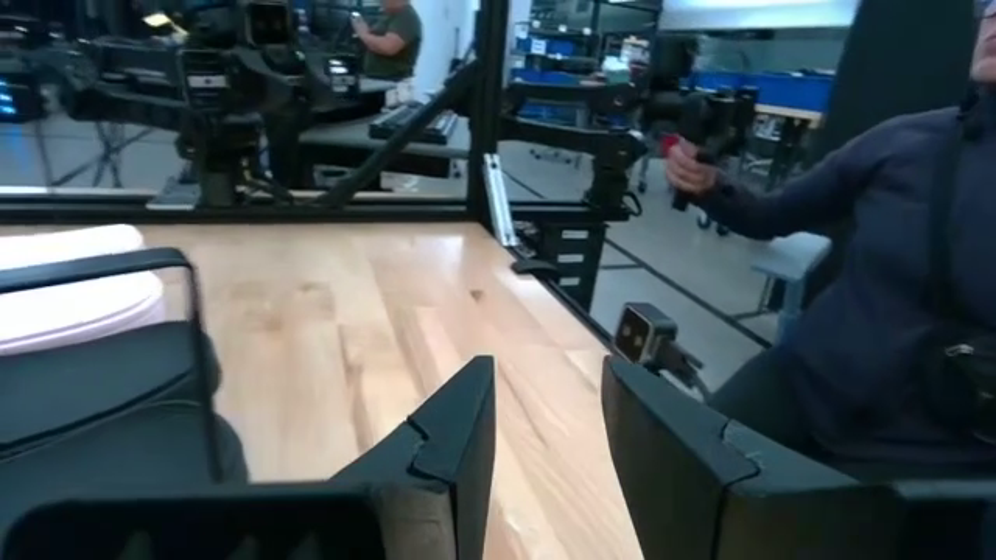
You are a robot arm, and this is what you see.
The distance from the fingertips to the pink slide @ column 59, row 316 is 32.8 centimetres.
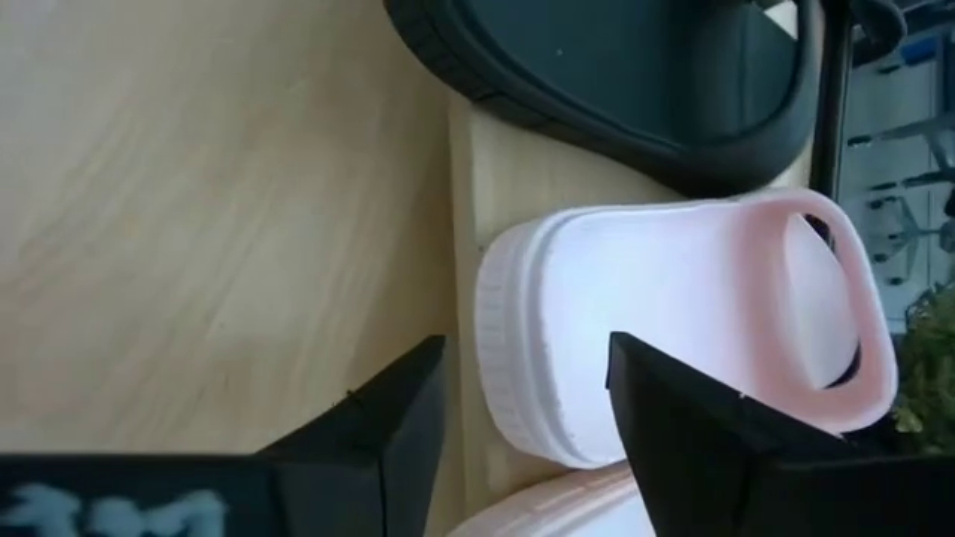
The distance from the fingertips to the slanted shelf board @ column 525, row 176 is 7.4 centimetres.
